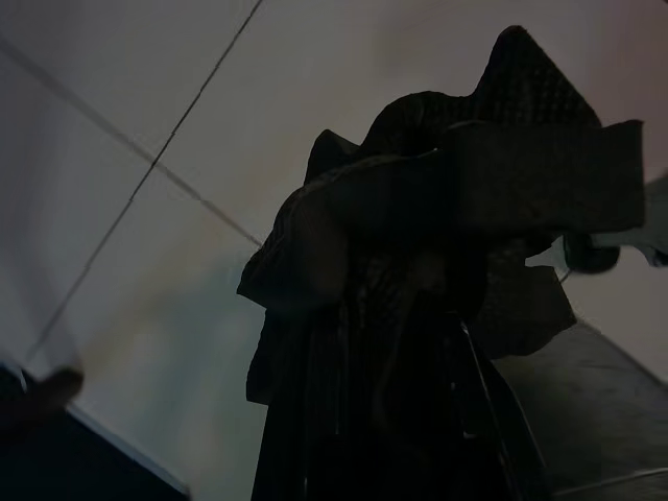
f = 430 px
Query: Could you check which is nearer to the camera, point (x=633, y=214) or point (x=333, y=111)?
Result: Point (x=633, y=214).
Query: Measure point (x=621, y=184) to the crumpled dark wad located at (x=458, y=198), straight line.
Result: 32 mm.
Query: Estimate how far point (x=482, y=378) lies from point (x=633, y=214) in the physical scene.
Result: 44 mm.
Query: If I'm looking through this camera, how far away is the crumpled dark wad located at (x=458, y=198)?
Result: 81 mm.
